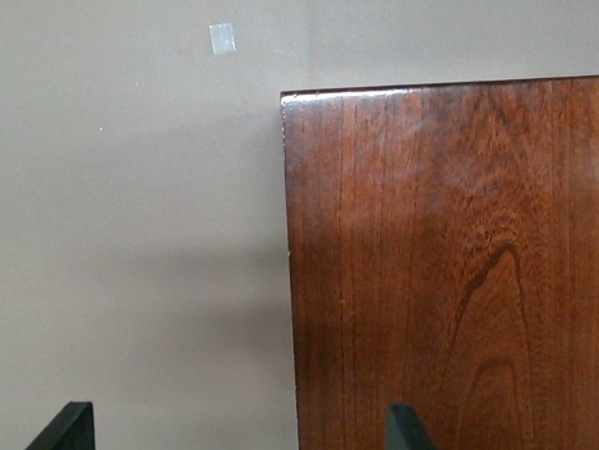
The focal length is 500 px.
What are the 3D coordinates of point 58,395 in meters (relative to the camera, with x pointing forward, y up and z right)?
(0.588, -0.210, -0.297)

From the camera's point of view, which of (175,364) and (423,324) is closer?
(423,324)

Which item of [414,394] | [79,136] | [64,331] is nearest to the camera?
[414,394]

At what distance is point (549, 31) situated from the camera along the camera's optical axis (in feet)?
1.76

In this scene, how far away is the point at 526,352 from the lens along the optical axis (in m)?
0.38

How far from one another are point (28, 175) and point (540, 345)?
20.90 inches

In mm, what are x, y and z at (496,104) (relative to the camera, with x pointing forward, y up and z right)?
(342, 82, 133)

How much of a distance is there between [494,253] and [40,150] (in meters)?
0.47

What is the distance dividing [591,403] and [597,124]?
0.21 metres

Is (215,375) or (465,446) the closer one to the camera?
(465,446)

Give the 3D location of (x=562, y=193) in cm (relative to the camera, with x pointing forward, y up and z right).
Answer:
(35.5, 2.2, 18.4)

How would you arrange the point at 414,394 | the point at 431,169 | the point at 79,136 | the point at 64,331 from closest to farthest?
the point at 431,169 → the point at 414,394 → the point at 79,136 → the point at 64,331

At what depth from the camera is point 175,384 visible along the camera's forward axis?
59.1 centimetres

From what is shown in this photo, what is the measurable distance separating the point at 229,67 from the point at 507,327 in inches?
14.55

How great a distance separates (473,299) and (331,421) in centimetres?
14.1

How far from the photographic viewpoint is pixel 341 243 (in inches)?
13.98

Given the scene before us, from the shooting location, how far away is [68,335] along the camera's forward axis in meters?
0.57

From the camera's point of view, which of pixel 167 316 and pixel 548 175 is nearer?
pixel 548 175

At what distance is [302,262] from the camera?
357mm

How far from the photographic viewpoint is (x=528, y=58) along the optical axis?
21.29 inches

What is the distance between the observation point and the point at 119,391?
1.934 ft

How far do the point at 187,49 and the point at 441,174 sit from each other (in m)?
0.32

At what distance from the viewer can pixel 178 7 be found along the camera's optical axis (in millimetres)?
514
